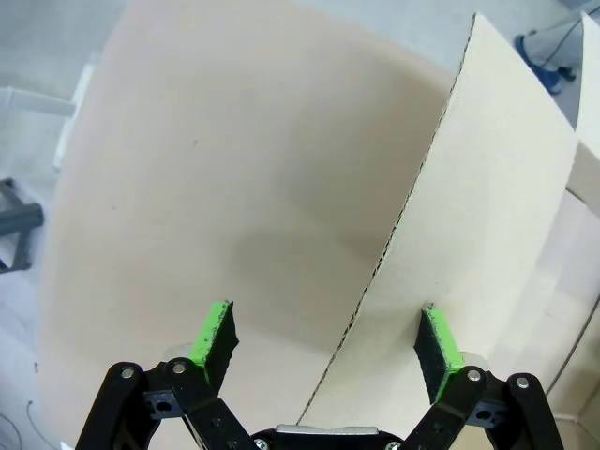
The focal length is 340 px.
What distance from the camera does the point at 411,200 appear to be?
0.121 m

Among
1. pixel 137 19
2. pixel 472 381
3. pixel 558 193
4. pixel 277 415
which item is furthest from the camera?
pixel 277 415

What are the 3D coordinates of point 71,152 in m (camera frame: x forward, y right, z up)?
(0.269, -0.219, 0.075)

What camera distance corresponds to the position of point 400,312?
0.135 meters

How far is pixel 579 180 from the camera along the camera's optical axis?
8.83 inches

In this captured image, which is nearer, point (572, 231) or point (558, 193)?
point (558, 193)

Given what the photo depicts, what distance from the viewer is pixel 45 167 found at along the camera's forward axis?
45.75 inches

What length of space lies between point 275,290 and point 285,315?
2.5 centimetres

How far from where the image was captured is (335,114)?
0.260m

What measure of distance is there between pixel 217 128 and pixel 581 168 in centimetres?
29.9

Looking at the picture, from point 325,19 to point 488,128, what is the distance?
188mm

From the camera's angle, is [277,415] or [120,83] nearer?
[120,83]

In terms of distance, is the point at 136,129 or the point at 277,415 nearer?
the point at 136,129

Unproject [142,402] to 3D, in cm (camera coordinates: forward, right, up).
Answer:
(9.1, -5.0, -5.5)

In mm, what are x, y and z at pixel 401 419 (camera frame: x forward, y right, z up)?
(163, 56, -105)

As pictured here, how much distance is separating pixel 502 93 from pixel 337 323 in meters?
0.227

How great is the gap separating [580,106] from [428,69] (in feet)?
0.429

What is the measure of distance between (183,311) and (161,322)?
0.027m

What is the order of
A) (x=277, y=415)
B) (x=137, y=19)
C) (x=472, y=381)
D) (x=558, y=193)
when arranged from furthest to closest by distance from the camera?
1. (x=277, y=415)
2. (x=137, y=19)
3. (x=558, y=193)
4. (x=472, y=381)

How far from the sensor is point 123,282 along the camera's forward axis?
28.9 cm

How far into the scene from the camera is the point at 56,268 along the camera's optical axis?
28.9 centimetres

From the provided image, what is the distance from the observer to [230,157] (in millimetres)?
268

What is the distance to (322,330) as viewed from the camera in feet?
0.960
